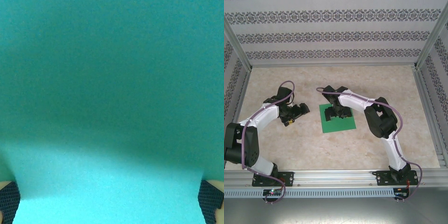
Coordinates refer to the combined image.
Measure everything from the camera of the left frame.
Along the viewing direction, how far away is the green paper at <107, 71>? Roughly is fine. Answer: 7 cm.
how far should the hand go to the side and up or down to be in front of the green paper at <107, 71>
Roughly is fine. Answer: 0 cm to the left / 6 cm up.
